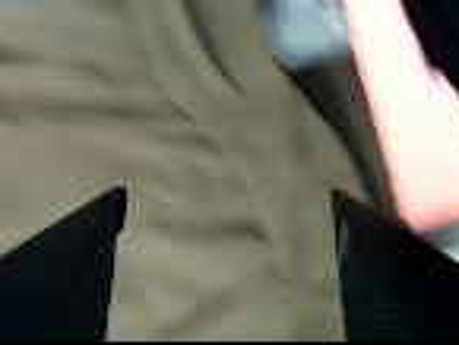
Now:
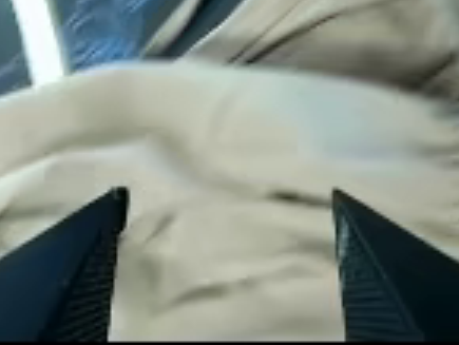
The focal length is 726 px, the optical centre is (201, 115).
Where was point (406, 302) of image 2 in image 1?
on the gripper
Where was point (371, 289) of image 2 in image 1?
on the gripper
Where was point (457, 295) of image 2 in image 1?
on the gripper
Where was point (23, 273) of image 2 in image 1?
on the gripper
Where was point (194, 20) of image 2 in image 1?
out of view
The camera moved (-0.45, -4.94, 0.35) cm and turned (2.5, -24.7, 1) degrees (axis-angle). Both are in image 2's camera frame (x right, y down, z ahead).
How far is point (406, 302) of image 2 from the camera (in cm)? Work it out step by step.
Match in image 1: it moves with the camera, so can't triangulate
Depth by eye: about 11.8 cm
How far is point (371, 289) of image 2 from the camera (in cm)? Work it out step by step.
Match in image 1: it moves with the camera, so can't triangulate
Depth by eye: about 13.5 cm
